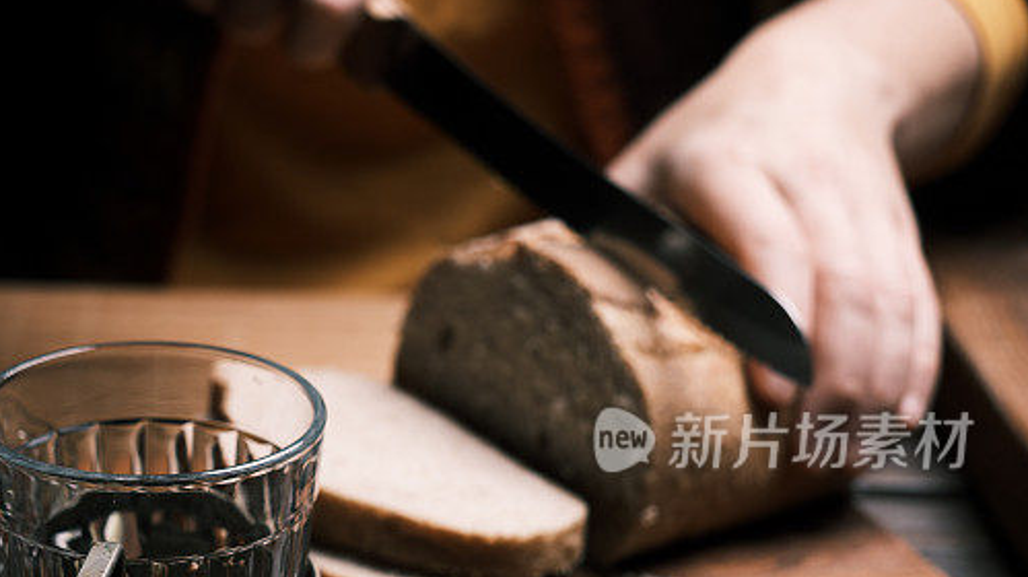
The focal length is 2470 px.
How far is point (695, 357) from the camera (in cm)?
78.4
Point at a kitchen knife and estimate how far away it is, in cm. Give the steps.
Position in the image: (577, 192)
Opposite edges: (355, 31), (808, 361)
Size in the image = sqrt((808 - 355)**2 + (361 - 31)**2) = 560 px
True size ~ 18.4 cm
Depth = focal length * true size / size in the image = 2470 * 18.4 / 560 = 81.2 cm
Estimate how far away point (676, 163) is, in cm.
82.8
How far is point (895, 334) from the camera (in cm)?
81.0
